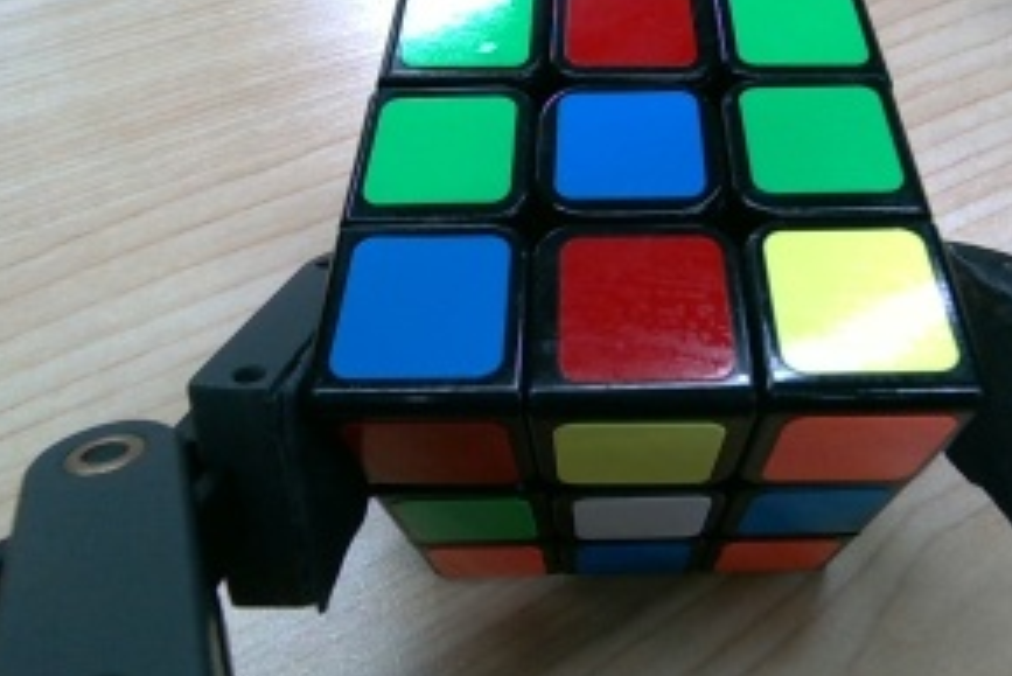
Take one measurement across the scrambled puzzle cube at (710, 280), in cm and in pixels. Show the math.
True span ≈ 4.9 cm
Edges: (334, 280), (947, 280)
Span in the image = 947 - 334 = 613 px
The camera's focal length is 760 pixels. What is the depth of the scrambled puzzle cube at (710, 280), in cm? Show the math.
Depth = focal length · true span / span in the image = 760 · 4.9 / 613 = 6.1 cm
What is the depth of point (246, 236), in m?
0.14
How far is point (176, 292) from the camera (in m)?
0.14
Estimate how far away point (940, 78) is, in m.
0.16
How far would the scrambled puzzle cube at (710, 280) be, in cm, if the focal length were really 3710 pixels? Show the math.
Depth = focal length · true span / span in the image = 3710 · 4.9 / 613 = 29.7 cm
